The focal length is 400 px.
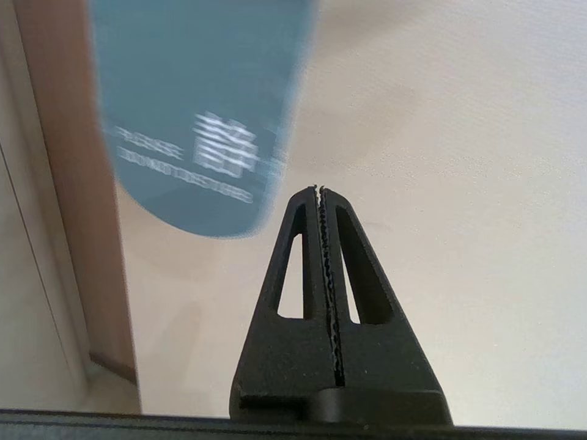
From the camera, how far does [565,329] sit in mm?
241

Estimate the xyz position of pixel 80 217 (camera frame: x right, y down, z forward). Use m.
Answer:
(-0.377, -0.005, 0.676)

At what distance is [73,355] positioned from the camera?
81.0cm

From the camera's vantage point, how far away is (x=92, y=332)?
0.89m

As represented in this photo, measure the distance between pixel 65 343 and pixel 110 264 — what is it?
0.20 m

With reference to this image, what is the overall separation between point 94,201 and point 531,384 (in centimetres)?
64.1

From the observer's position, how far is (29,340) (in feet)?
2.20

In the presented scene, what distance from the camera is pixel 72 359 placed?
0.81 meters

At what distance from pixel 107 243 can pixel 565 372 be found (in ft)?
2.23

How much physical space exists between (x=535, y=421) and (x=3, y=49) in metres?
0.62

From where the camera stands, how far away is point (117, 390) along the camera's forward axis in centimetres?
94.7

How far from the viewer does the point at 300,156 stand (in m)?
0.23

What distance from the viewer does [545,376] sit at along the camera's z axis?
27.4 centimetres

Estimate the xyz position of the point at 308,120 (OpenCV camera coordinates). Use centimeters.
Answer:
(0.7, -5.4, 21.5)

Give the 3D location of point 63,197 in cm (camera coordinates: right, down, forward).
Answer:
(-39.3, -3.8, 65.3)

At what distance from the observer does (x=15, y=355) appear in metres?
0.65
